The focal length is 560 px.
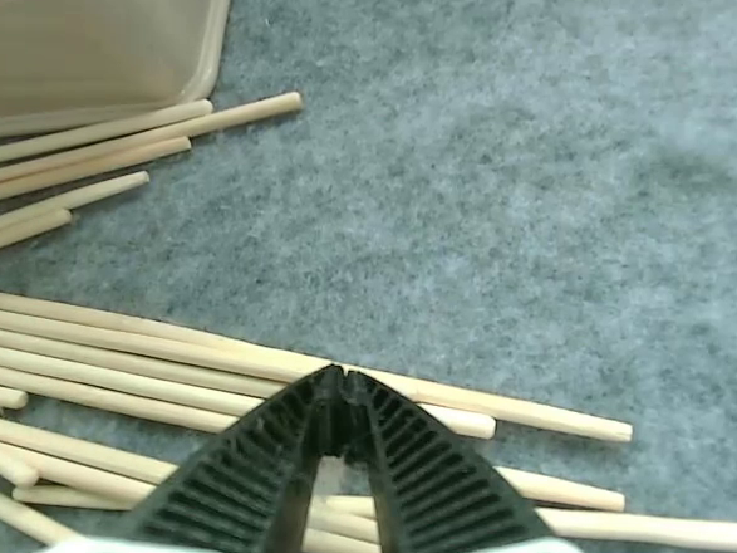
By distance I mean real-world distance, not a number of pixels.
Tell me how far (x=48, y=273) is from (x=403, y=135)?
0.126 metres

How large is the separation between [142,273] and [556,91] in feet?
0.468

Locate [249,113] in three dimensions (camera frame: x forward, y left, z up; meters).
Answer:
(0.193, 0.040, 0.055)

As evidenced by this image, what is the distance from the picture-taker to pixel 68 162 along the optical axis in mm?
201

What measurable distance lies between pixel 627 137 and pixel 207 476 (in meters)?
0.145

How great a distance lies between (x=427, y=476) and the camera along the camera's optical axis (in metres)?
0.092

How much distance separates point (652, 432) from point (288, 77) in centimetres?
15.9

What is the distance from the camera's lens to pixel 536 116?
0.568 feet

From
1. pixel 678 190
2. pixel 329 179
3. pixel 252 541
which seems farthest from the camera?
pixel 329 179

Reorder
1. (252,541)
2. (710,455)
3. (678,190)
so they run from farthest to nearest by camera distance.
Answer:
1. (678,190)
2. (710,455)
3. (252,541)

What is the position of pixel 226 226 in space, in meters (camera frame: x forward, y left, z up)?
(0.182, 0.045, 0.016)

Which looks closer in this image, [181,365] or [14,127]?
[181,365]

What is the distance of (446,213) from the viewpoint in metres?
0.168

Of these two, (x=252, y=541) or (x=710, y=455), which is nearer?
(x=252, y=541)

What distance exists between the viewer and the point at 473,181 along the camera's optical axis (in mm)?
170

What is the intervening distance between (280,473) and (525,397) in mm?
75

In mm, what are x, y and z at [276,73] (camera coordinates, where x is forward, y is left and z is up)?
(202, 33, 72)

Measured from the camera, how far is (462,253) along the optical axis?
0.532 ft

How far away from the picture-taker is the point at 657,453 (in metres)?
0.134

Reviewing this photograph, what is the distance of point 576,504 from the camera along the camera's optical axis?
131 mm

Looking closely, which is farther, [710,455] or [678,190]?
[678,190]

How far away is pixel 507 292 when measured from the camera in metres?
0.156

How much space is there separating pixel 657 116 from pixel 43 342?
196 mm
